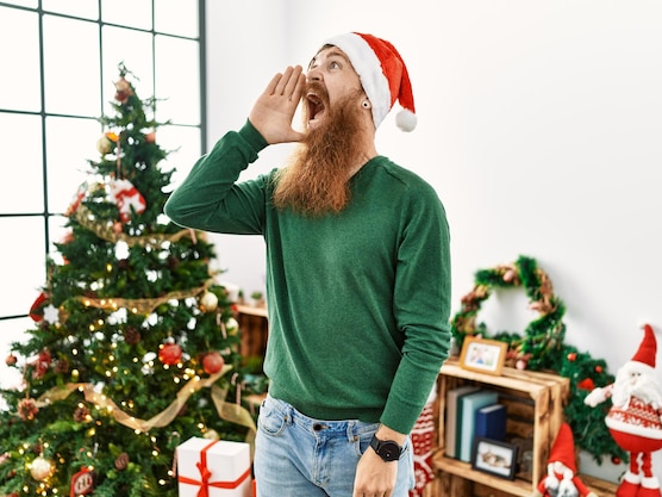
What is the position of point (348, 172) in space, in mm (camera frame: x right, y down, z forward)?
(34, -152, 1320)

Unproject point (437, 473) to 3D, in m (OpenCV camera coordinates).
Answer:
(0.42, 0.90, 2.64)

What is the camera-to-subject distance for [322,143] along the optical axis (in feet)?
4.34

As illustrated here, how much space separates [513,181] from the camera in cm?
259

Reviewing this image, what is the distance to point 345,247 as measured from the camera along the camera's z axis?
4.08 feet

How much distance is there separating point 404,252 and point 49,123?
2.11 meters

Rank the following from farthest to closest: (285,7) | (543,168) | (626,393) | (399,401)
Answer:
(285,7), (543,168), (626,393), (399,401)

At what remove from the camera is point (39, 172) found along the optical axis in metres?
2.76

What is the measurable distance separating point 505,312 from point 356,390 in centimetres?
154

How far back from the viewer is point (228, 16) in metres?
3.27

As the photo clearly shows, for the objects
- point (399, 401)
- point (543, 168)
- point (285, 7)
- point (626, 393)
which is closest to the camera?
point (399, 401)

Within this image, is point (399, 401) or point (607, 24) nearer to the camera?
point (399, 401)

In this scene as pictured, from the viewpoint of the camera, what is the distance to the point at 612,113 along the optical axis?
232 centimetres

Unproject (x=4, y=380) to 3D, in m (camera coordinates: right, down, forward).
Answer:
(-1.30, 0.53, 2.61)

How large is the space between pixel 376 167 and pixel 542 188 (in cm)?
140

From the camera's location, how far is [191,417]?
2.24m

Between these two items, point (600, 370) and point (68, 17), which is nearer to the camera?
point (600, 370)

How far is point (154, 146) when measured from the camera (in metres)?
2.27

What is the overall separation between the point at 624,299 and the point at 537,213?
1.45 feet

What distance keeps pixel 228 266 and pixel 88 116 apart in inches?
37.7

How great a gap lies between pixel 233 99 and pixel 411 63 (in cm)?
95

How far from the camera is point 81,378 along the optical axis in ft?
7.37
